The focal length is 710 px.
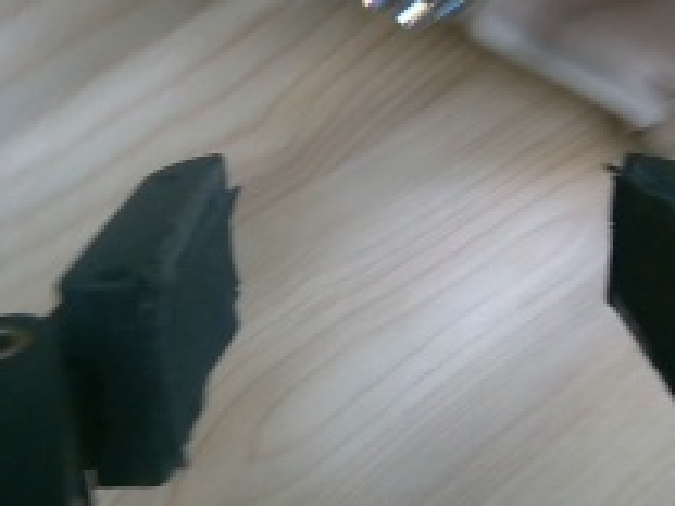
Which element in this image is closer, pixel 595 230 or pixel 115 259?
pixel 115 259

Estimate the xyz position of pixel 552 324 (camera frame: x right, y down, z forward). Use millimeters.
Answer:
(58, 19, 188)

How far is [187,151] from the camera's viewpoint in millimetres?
172

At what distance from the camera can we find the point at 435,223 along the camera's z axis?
183mm

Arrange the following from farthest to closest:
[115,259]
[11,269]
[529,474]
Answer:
[529,474] → [11,269] → [115,259]

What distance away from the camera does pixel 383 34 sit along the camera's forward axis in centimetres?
18.3

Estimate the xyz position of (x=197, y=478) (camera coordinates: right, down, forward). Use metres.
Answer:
(-0.032, 0.052, 0.168)

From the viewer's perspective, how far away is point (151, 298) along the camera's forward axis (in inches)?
2.99

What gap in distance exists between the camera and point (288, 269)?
6.89 inches

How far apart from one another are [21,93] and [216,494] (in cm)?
10.3

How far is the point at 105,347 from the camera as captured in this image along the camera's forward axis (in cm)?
7.8

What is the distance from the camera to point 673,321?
0.090 m

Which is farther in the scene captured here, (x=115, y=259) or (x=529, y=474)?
(x=529, y=474)

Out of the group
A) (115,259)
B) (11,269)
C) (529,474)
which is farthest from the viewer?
(529,474)

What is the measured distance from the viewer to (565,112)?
0.192 metres

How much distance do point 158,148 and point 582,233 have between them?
0.113 meters

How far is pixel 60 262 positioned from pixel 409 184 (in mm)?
86

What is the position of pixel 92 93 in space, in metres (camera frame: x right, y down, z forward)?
(-0.057, -0.038, 0.168)

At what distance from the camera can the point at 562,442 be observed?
0.186 meters

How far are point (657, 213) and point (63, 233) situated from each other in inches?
5.04

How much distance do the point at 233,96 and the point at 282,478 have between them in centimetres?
9.3

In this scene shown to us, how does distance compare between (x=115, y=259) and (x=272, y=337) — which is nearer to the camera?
(x=115, y=259)

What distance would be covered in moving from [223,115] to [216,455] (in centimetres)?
8.1
